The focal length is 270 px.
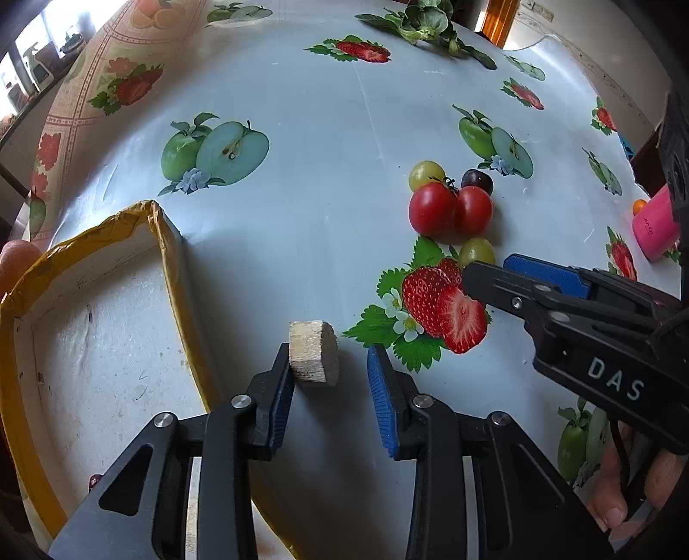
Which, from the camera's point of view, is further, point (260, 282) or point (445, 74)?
point (445, 74)

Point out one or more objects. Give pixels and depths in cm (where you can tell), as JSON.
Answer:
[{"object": "pale cut chunk", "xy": [313, 357], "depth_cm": 10.5}, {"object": "pink container", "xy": [654, 225]}, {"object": "tablecloth", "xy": [301, 85], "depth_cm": 18.2}]

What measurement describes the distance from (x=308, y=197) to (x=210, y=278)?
0.08m

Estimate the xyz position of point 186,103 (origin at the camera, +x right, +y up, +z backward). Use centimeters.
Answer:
(-13.3, 16.4, -17.5)

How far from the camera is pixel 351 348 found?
0.436 feet

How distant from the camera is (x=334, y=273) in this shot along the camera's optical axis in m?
0.15

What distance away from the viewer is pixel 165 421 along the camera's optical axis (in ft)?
0.21

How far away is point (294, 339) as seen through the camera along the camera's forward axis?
11.1 centimetres

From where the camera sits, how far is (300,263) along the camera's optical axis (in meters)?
0.15

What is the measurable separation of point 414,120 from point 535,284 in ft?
0.55

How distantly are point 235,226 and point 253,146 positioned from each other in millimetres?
67

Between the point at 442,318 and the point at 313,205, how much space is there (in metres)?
0.10

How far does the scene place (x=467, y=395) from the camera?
12.3cm

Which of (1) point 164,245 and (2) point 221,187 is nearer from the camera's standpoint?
(1) point 164,245

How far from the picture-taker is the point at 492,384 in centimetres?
12.4

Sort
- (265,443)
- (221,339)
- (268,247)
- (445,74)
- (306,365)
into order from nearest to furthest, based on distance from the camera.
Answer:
(265,443)
(306,365)
(221,339)
(268,247)
(445,74)

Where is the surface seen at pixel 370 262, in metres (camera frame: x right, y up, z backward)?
(0.022, 0.012, -0.150)

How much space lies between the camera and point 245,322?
136 mm
